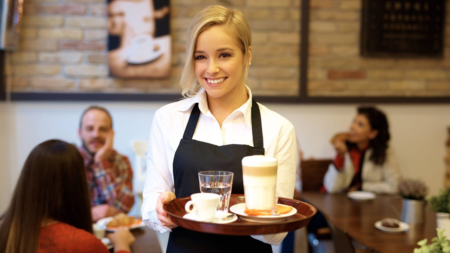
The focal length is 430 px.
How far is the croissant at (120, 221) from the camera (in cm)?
218.9
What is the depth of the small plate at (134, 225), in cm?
220.5
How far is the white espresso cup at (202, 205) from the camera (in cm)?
111.0
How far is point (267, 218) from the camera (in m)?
1.12
